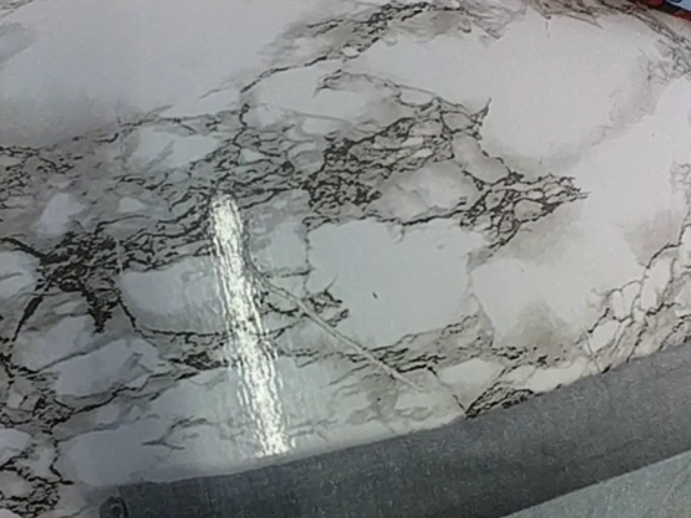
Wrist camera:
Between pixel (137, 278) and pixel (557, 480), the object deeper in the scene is pixel (557, 480).
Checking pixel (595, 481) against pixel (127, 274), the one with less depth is pixel (127, 274).
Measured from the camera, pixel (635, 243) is 0.20 metres away.
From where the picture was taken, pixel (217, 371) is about 0.14 metres away.
